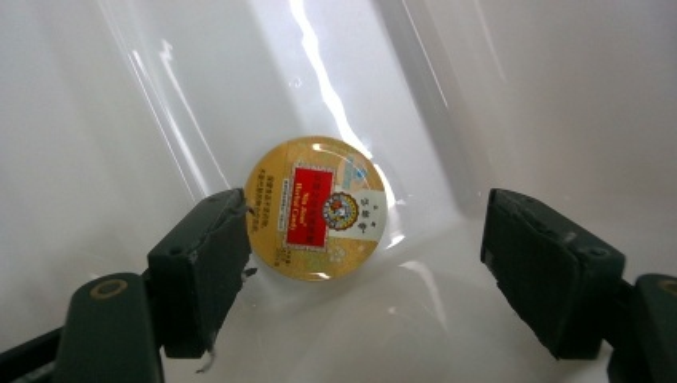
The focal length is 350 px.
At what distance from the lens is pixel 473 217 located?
0.201 meters

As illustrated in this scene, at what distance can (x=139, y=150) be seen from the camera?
179 mm

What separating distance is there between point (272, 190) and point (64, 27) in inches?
5.36

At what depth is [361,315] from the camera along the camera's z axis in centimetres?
19.3

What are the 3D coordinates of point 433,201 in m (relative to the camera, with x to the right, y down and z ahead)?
(0.054, 0.006, 0.198)

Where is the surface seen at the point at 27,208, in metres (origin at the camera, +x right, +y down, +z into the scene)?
(-0.155, 0.009, 0.172)

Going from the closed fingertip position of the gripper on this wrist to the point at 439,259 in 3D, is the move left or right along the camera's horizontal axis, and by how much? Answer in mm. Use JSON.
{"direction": "right", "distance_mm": 50}

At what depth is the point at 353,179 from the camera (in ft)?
0.538

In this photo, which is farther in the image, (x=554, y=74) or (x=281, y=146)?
(x=554, y=74)

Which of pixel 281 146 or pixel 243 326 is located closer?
pixel 281 146

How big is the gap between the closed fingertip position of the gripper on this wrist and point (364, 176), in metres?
0.054

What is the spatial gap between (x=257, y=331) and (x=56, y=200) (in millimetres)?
122

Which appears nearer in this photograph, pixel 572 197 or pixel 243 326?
pixel 243 326

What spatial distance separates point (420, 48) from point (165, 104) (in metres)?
0.143

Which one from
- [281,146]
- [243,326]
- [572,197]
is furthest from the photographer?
[572,197]

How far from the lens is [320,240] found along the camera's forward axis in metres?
0.164

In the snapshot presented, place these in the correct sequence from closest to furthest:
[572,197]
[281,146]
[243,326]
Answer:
[281,146] → [243,326] → [572,197]

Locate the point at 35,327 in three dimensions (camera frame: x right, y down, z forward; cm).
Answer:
(-15.2, 6.9, 17.4)

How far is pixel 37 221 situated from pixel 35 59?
0.081 m

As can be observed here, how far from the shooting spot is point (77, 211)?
0.574 feet

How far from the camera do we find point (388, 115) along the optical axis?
7.67 inches

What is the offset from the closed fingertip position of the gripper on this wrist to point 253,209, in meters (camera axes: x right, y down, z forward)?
(-0.049, 0.002, 0.050)

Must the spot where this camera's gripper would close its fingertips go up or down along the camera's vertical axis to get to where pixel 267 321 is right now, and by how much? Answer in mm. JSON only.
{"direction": "down", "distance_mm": 64}

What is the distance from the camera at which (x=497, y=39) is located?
0.202 meters

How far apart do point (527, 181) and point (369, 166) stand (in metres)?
0.106

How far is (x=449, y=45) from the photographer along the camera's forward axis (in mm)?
199

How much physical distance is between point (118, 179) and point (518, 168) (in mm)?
221
